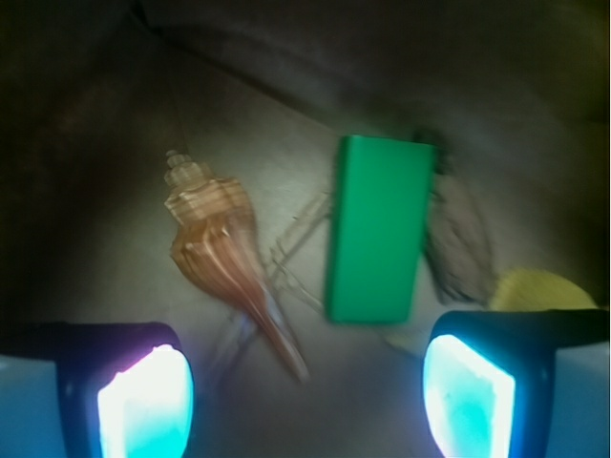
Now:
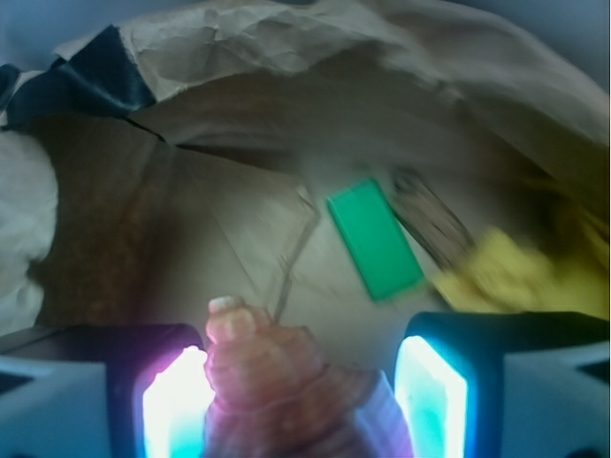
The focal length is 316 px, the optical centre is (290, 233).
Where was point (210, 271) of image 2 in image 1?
[160, 236]
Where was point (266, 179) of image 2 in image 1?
[282, 124]
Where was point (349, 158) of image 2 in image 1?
[412, 129]
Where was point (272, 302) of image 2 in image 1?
hidden
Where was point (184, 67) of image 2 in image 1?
out of view
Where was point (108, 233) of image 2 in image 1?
[15, 133]
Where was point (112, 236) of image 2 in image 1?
[20, 140]
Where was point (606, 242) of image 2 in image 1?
out of view
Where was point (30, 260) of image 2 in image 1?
out of view
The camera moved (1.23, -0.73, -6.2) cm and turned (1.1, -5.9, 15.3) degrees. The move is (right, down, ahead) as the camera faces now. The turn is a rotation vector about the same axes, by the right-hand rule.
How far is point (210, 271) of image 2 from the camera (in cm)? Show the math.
Match in image 1: (160, 236)
Lens distortion: small
Corrected for the turn = (160, 236) rotated by (-1.1, 5.9, -15.3) degrees = (202, 271)
Parallax in x = 202 − 210 = -8 px, too small to triangulate
Depth by eye ≈ 18.3 cm
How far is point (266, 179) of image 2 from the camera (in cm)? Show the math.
Match in image 1: (282, 124)
Lens distortion: small
Corrected for the turn = (282, 124) rotated by (-1.1, 5.9, -15.3) degrees = (287, 132)
Parallax in y = 132 − 179 = -47 px
Pixels from centre = 132 − 233 = -101 px
Depth = (focal length × move down − pixels from centre × move ahead) ÷ parallax = (316 × (-0.73) − (-101) × (-6.2)) ÷ (-47) = (-230.68 − 626.2) ÷ (-47) = -856.88 ÷ (-47) = 18.2 cm
